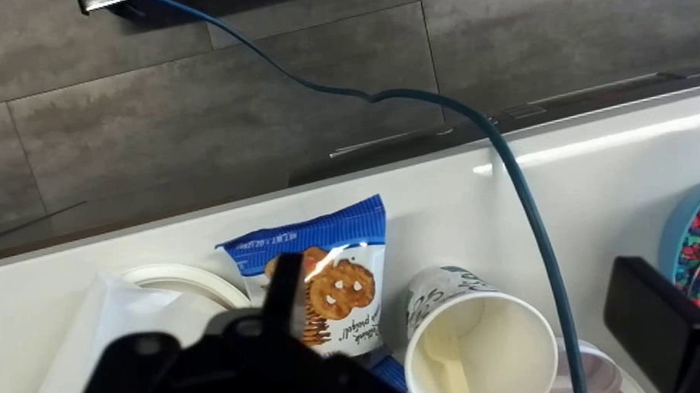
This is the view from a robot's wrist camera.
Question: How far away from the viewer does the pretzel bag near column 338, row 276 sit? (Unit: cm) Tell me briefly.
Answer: Around 38 cm.

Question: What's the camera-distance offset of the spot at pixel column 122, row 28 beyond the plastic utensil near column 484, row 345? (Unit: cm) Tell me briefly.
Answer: 98 cm more distance.

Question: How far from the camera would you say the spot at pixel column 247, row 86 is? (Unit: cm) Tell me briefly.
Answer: I'd estimate 137 cm.

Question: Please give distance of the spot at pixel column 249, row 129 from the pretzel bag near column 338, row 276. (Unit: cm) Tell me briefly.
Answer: They're about 105 cm apart.

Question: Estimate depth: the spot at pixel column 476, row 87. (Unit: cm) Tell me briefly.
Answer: Estimated at 137 cm.

